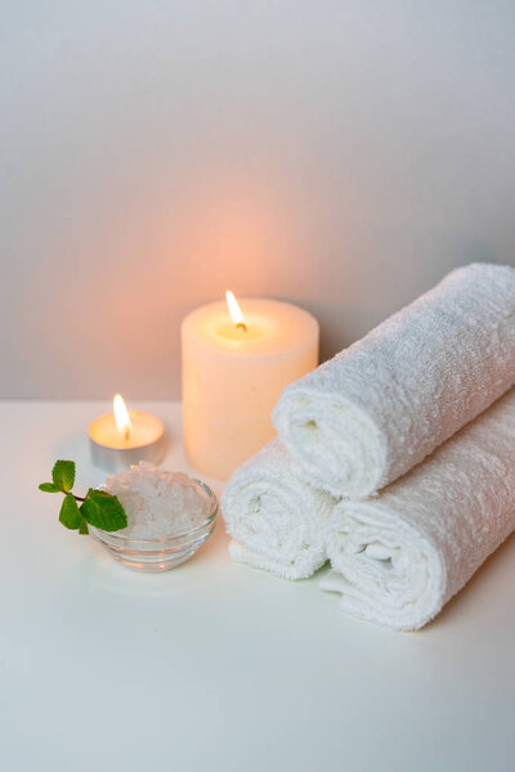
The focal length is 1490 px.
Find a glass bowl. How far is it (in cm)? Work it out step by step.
Location: (159, 546)
Opposite edges: (112, 556), (214, 526)
Size in pixels = sqrt((214 - 112)^2 + (556 - 526)^2) = 106 px
True size ≈ 4.9 cm
Distance from the camera = focal length * true size / size in pixels = 1490 * 4.9 / 106 = 68.9 cm
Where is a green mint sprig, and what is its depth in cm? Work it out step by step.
Location: (89, 506)
Opposite edges: (52, 477), (119, 529)
Size in pixels = sqrt((119 - 52)^2 + (529 - 477)^2) = 85 px
True size ≈ 3.9 cm
Distance from the camera = focal length * true size / size in pixels = 1490 * 3.9 / 85 = 68.4 cm
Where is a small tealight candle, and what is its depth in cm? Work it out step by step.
Location: (125, 438)
Opposite edges: (89, 441), (164, 432)
Size in pixels = sqrt((164 - 89)^2 + (441 - 432)^2) = 76 px
True size ≈ 4.0 cm
Distance from the camera = focal length * true size / size in pixels = 1490 * 4.0 / 76 = 78.4 cm
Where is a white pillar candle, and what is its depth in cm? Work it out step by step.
Location: (240, 377)
Opposite edges: (198, 470), (274, 300)
Size in pixels = sqrt((274 - 198)^2 + (470 - 300)^2) = 186 px
True size ≈ 9.5 cm
Distance from the camera = focal length * true size / size in pixels = 1490 * 9.5 / 186 = 76.1 cm
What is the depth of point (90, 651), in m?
0.655
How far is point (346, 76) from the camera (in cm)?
76.5
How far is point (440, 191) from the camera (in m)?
0.790
